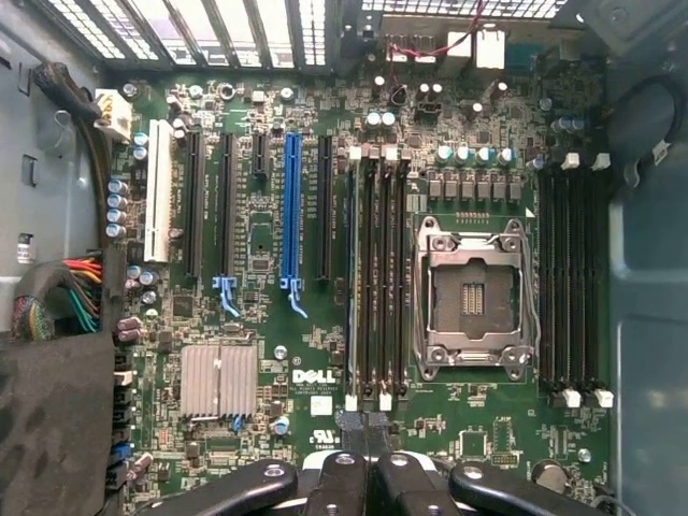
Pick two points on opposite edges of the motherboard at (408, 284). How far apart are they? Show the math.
Real size ≈ 30.7 cm
Edges: (127, 290), (605, 280)
Size in pixels = √((605 - 127)² + (290 - 280)²) = 478 px
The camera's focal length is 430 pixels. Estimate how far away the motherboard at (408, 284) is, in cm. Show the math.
Distance = focal length × real size / size in pixels = 430 × 30.7 / 478 = 27.6 cm
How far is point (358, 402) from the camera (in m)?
0.259
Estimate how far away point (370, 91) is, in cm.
27.7
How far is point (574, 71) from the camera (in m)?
0.283
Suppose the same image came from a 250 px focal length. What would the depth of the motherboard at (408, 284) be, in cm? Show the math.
Distance = focal length × real size / size in pixels = 250 × 30.7 / 478 = 16.1 cm
